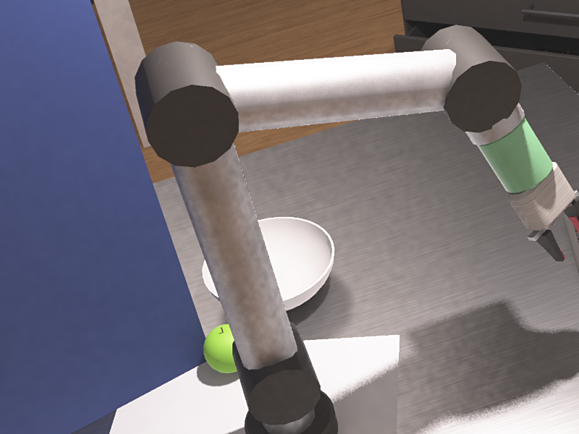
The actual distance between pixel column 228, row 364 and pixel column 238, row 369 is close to 0.5 feet.
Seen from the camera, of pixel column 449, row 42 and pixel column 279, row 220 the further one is pixel column 279, row 220.
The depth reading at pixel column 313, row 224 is 5.0 feet.
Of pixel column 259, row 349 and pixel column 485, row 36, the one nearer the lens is pixel column 259, row 349.
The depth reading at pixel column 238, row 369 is 3.9 feet.
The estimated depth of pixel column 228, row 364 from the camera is 4.4 feet.
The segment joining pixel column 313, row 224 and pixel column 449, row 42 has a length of 1.5 feet.
